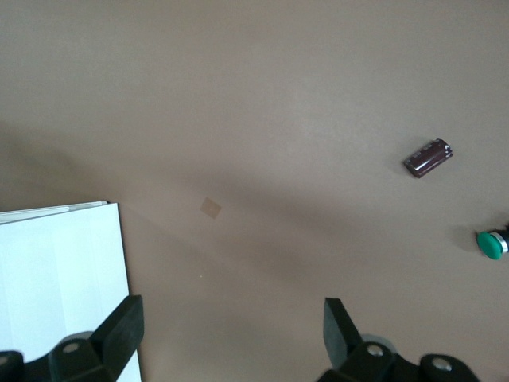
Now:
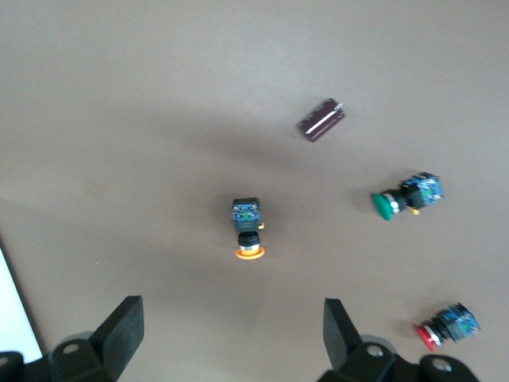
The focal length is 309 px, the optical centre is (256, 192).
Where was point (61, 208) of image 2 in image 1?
[179, 223]
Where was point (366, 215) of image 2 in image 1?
[468, 253]
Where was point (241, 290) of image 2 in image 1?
hidden
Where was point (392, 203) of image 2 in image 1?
[502, 242]
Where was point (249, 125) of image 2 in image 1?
[357, 160]
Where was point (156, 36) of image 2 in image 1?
[283, 82]
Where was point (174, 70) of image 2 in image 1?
[295, 110]
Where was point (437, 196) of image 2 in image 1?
out of view
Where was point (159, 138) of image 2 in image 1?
[274, 167]
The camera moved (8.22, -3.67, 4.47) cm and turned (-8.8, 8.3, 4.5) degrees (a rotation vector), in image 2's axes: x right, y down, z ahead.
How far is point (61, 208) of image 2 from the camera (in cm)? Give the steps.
Match in image 1: (179, 223)
Lens distortion: small
Corrected for the turn = (179, 223) rotated by (8.8, -8.3, -4.5) degrees = (131, 184)
Parallax in x = 131 − 61 = 70 px
Pixels from centre = 131 − 256 = -125 px
Depth = (focal length × move right − pixels from centre × move ahead) ÷ parallax = (309 × 8.22 − (-125) × 4.47) ÷ 70 = (2539.98 − (-558.75)) ÷ 70 = 3098.73 ÷ 70 = 44.3 cm
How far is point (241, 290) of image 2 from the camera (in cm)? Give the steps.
Match in image 1: hidden, so can't triangulate
Depth ≈ 46.7 cm
